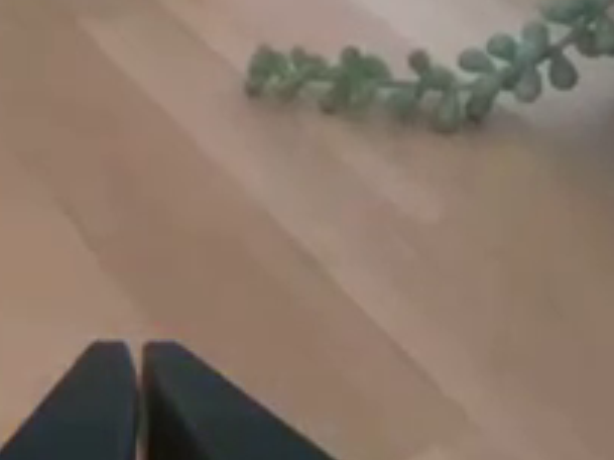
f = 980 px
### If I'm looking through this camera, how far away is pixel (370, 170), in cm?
Approx. 29 cm

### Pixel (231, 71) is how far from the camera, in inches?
Approx. 13 in

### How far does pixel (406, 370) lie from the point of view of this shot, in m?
Approx. 0.24 m

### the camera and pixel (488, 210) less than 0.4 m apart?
Yes

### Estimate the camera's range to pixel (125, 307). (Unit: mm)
Approx. 235 mm

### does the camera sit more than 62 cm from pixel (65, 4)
No

